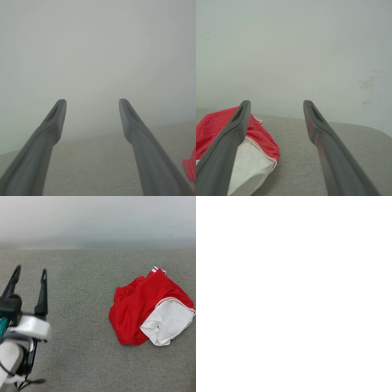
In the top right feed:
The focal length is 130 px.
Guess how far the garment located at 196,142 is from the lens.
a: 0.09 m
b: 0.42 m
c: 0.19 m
c: 0.19 m

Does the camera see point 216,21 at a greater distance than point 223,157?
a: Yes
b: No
a: Yes

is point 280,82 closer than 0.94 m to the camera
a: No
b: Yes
b: Yes

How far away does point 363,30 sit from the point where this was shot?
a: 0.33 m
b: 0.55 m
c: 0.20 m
b: 0.55 m

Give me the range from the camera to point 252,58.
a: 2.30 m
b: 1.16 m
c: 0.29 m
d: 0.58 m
d: 0.58 m

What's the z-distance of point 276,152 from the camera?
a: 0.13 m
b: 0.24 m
b: 0.24 m

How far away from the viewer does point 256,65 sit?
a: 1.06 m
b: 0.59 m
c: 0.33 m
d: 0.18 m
b: 0.59 m

